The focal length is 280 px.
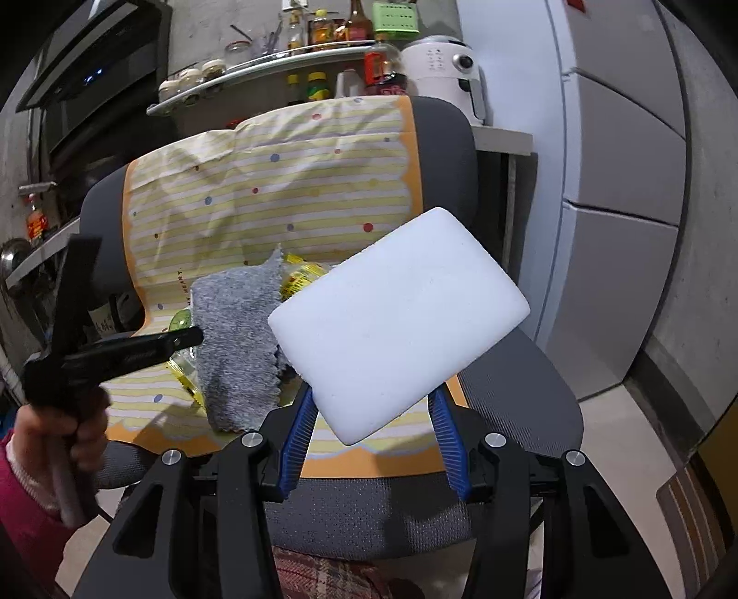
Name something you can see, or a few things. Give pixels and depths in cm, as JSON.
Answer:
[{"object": "chair seat", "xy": [516, 382], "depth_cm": 27.1}, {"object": "white foam sponge", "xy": [396, 322], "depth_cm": 11.7}]

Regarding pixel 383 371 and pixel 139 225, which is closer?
pixel 383 371

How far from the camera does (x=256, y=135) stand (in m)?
0.371

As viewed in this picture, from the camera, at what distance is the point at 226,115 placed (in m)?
0.676

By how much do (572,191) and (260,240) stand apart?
563mm

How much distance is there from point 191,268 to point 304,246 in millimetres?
229

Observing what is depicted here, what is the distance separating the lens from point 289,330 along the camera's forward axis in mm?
121

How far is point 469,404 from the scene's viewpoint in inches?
10.13

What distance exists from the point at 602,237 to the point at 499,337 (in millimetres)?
537

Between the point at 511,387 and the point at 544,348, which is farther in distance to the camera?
the point at 544,348

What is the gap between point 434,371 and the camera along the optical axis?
111 mm

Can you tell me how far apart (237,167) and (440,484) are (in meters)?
0.499

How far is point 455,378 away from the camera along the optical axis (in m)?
0.291

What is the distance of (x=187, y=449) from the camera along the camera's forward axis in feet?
0.695

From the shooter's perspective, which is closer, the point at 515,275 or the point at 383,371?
the point at 383,371

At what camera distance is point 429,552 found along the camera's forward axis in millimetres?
164

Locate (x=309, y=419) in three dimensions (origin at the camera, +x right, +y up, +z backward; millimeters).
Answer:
(-25, -42, -104)

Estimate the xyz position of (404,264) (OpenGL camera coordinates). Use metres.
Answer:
(0.014, 0.022, -0.125)
